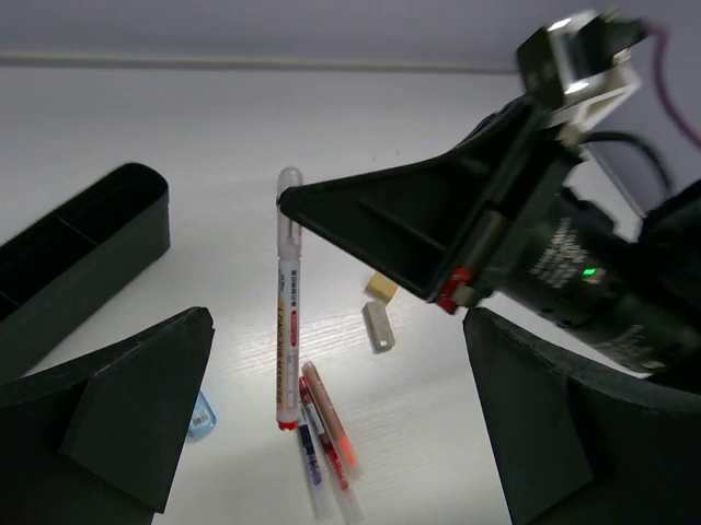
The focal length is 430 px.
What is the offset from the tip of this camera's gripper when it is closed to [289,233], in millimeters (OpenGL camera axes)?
(-25, 33, -60)

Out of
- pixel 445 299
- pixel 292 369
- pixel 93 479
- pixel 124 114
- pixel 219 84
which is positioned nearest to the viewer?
pixel 93 479

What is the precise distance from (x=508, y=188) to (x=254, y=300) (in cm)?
33.1

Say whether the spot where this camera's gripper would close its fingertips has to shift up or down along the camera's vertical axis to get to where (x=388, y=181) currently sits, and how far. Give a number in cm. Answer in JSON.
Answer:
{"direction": "up", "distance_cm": 5.7}

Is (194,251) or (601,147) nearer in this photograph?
(194,251)

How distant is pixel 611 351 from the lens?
21.5 centimetres

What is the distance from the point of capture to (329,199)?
0.653 ft

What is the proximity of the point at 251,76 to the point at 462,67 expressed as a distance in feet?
1.475

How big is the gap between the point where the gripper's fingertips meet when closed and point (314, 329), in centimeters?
32.0

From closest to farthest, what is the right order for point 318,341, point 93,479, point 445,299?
point 93,479
point 445,299
point 318,341

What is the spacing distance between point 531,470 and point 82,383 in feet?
0.321

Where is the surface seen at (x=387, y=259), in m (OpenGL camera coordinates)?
(0.016, 0.004, -0.199)

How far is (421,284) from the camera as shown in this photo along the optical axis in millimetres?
194

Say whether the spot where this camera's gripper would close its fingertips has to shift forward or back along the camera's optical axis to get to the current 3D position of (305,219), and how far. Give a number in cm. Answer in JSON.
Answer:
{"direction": "forward", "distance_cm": 5.0}

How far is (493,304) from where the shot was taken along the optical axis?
552 millimetres

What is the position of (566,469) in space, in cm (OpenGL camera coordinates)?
(4.1, -3.9, -8.1)

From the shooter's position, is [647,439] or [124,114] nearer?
[647,439]

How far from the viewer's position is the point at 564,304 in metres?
0.205

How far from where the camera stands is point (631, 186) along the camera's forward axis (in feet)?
2.643

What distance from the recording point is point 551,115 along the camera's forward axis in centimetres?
18.6

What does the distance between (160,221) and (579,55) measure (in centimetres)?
35.7

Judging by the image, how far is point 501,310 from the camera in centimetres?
55.1

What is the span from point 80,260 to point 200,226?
0.168 meters

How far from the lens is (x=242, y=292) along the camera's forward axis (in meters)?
0.462

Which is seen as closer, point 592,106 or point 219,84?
point 592,106

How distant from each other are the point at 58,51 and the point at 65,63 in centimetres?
2.8

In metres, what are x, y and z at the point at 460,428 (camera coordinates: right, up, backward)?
(0.114, -0.170, -0.455)
